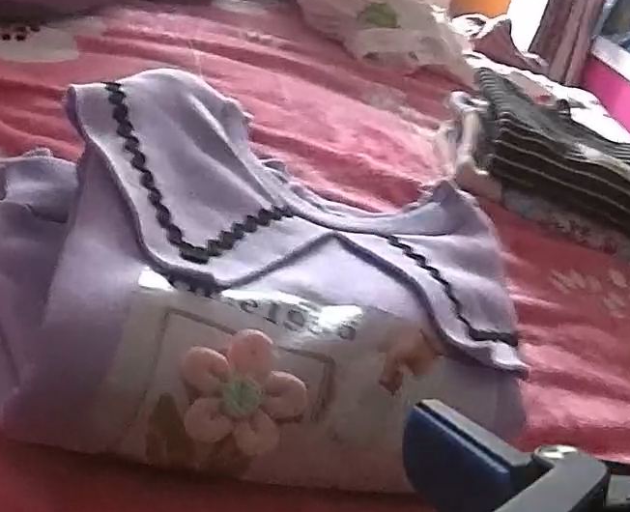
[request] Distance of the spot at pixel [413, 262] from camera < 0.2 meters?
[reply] no
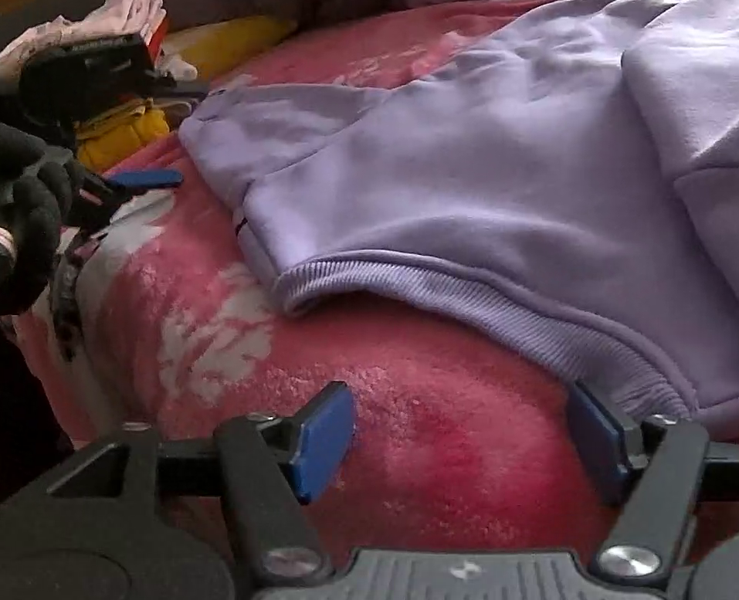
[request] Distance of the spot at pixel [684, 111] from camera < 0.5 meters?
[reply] yes
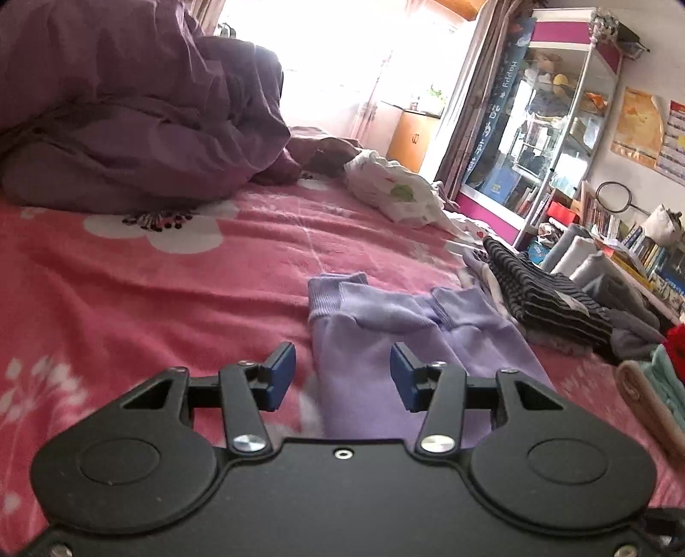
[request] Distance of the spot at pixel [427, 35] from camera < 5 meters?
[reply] yes
